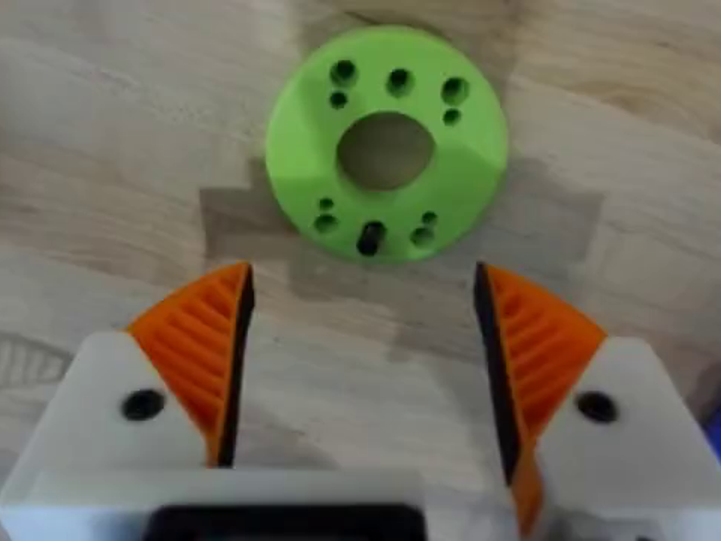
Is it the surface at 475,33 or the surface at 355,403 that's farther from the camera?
The surface at 355,403 is the farther one.
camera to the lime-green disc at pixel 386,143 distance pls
Looks like 214 millimeters.
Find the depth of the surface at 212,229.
Estimated at 236 millimeters.
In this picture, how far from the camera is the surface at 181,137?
I'd estimate 215 millimeters.
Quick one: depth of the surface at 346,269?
That's 248 millimeters.
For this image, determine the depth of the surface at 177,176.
223 millimeters or so.
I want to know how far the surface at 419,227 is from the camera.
The depth is 220 millimeters.
